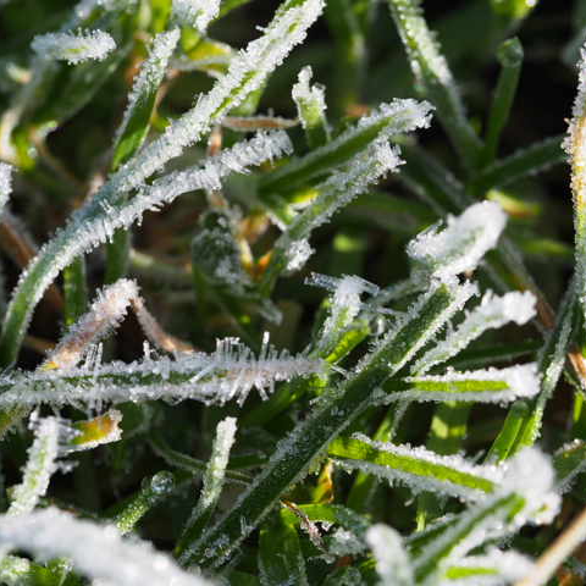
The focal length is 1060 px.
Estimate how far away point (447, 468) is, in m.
0.099
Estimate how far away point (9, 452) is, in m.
0.115
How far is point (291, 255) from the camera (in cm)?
11.5
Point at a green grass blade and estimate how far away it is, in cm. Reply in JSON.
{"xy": [327, 421], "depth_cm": 10.5}
